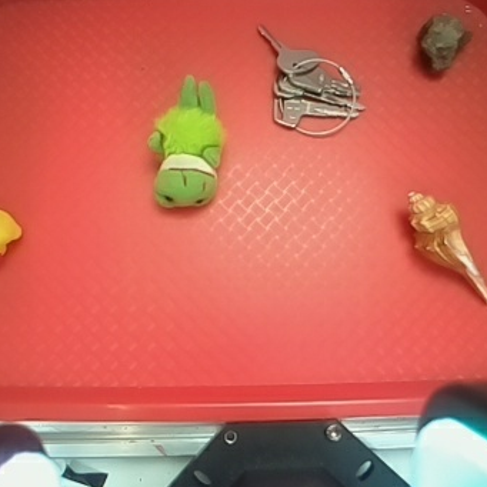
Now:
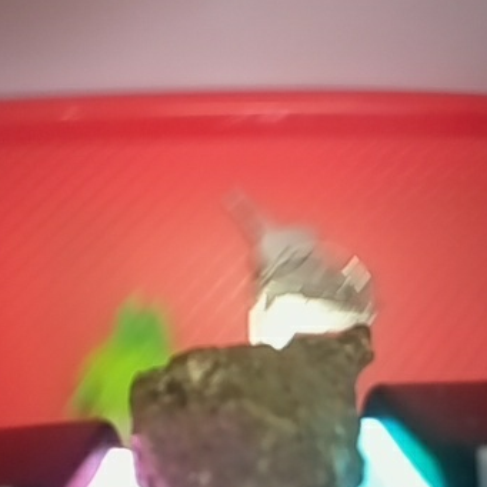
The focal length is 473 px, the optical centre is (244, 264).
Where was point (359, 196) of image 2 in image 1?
[354, 32]
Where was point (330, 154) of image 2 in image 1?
[334, 3]
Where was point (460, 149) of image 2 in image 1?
[435, 3]
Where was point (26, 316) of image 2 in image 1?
[113, 105]
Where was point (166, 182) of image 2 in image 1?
[212, 18]
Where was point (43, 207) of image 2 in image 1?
[126, 34]
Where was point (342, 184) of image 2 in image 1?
[341, 24]
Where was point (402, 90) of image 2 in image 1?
out of view
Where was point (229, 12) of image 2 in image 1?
out of view
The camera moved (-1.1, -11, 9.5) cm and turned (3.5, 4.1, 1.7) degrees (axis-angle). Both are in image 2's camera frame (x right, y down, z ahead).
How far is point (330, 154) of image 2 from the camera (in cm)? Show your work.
Match in image 1: (334, 3)
Lens distortion: too large to triangulate
Depth by eye ≈ 25.1 cm
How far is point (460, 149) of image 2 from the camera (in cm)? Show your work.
Match in image 1: (435, 3)
Lens distortion: too large to triangulate
Depth by eye ≈ 25.9 cm
